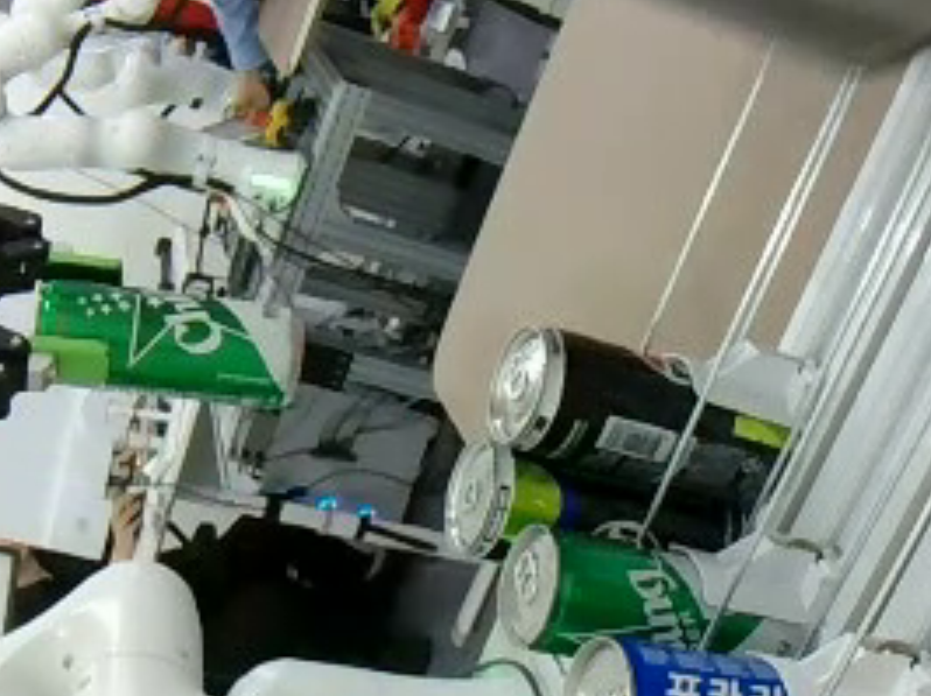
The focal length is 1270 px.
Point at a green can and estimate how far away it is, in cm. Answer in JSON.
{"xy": [110, 337], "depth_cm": 56.8}
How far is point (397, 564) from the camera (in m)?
3.532
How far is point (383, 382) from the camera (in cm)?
290.9
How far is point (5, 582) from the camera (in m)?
1.287
